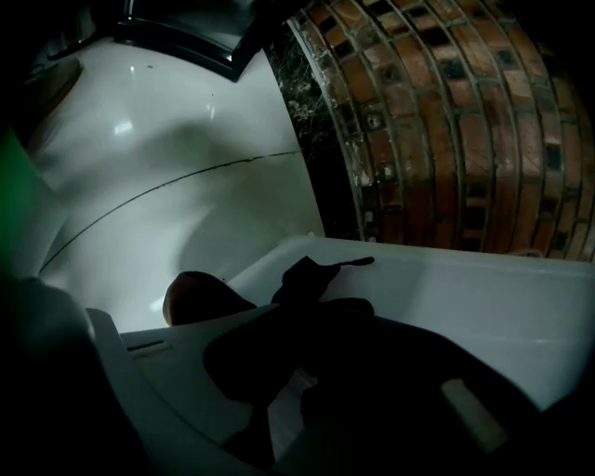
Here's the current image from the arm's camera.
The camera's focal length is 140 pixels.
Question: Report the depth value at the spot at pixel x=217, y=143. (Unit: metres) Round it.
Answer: 0.22 metres

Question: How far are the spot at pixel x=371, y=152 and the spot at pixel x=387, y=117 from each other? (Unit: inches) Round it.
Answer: 3 inches

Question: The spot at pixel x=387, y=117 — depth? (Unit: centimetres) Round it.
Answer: 20 centimetres

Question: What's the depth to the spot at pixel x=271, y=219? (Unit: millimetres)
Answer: 312 millimetres

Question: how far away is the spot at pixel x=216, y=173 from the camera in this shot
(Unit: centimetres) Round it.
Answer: 23 centimetres

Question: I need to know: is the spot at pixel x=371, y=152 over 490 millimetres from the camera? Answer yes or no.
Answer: no

